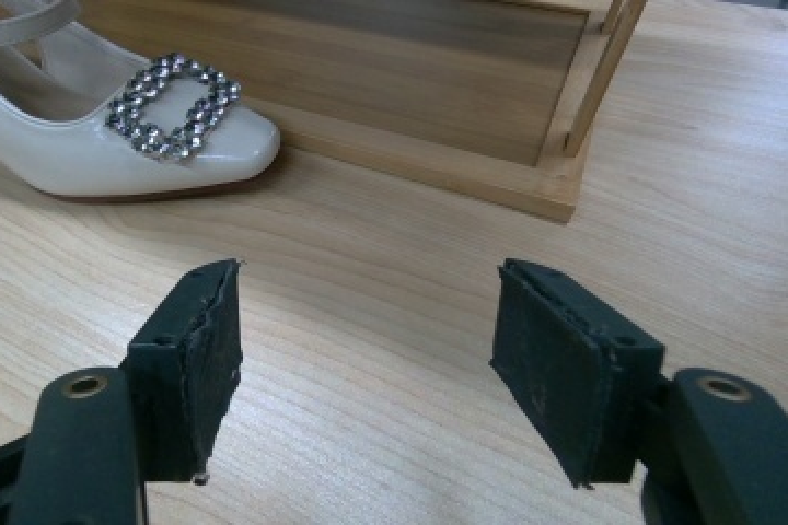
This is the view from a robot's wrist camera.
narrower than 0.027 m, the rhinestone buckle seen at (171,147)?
no
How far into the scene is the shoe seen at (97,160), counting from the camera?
0.20 m
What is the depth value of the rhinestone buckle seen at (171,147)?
0.19 m
